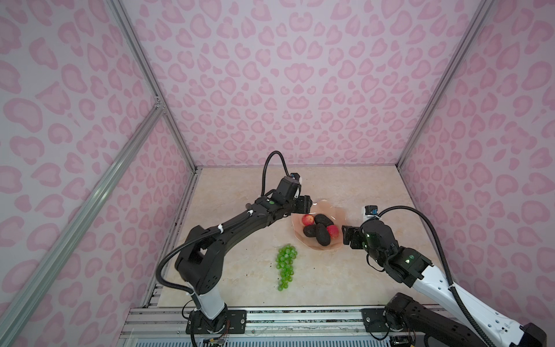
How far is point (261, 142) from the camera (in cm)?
115.1
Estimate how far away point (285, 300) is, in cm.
80.1
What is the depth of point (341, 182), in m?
1.157
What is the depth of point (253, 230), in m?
0.586
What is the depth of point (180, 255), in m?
0.486
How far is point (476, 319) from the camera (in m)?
0.432
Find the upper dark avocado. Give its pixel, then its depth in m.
(309, 230), 0.916 m
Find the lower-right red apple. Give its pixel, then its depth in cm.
(334, 232), 90.0 cm
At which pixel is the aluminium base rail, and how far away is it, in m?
(351, 321), 0.758 m
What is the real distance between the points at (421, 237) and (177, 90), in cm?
124.8
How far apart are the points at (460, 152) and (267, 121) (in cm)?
82.5
